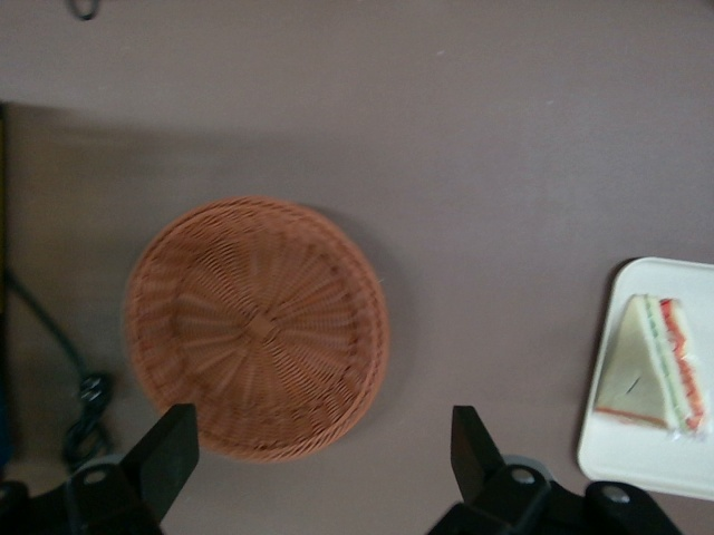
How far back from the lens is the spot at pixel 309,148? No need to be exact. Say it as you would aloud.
forty-eight centimetres
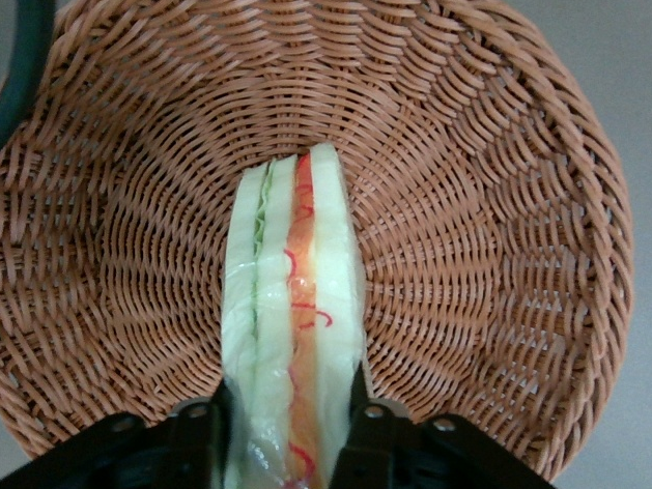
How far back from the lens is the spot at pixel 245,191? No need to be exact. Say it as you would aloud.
eighteen centimetres
